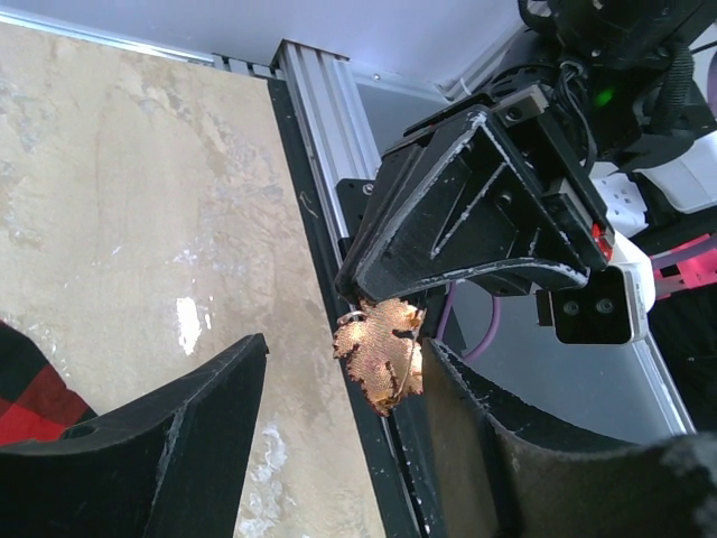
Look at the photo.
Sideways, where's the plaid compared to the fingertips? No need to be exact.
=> left: 19 cm
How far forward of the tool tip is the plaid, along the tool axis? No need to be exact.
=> roughly 4 cm
